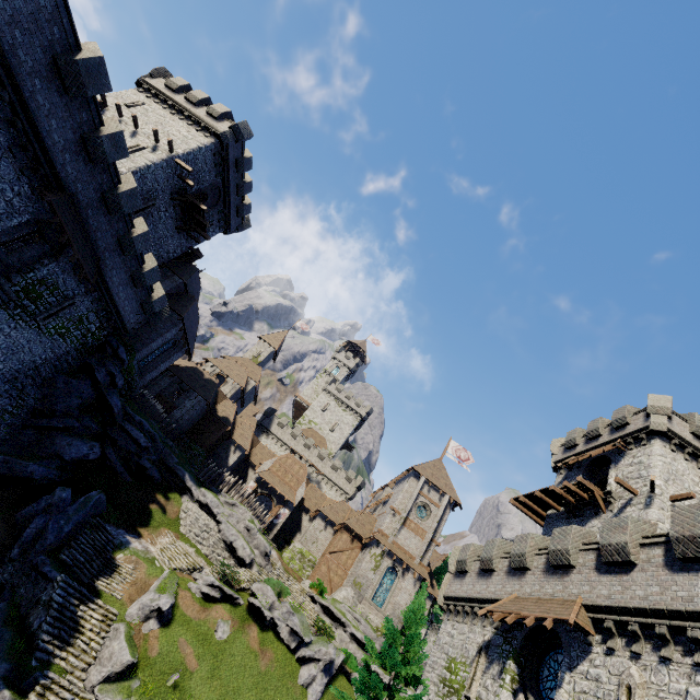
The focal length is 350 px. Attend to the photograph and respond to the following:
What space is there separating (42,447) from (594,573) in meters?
32.7

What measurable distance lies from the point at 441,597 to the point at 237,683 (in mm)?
13503

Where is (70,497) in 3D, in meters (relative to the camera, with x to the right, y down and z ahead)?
(-18.01, 9.48, 22.56)

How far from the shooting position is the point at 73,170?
16.9 m

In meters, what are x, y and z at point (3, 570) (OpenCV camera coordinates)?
(-19.01, 12.10, 19.22)

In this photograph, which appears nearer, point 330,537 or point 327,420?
point 330,537

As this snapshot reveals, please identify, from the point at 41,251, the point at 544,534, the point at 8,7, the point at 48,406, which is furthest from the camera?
the point at 544,534

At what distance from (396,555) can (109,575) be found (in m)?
25.4

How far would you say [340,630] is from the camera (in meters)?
30.5

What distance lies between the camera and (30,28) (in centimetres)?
1287

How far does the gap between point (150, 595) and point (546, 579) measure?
2229 centimetres

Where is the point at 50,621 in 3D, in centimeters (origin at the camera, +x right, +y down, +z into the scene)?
(-1408, 1279, 1647)

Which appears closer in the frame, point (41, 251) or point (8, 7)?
point (8, 7)

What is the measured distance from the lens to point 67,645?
1684 centimetres

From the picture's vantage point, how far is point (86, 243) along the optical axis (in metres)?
19.5

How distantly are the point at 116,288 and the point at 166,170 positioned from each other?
11366 mm

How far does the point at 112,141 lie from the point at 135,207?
12.4ft

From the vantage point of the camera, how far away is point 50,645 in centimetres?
1611

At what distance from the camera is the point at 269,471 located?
142ft

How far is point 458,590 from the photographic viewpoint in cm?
2267

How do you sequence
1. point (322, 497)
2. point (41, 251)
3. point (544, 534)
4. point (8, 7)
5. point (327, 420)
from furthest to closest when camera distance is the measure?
1. point (327, 420)
2. point (322, 497)
3. point (544, 534)
4. point (41, 251)
5. point (8, 7)

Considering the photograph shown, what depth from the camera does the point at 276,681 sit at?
22141 millimetres
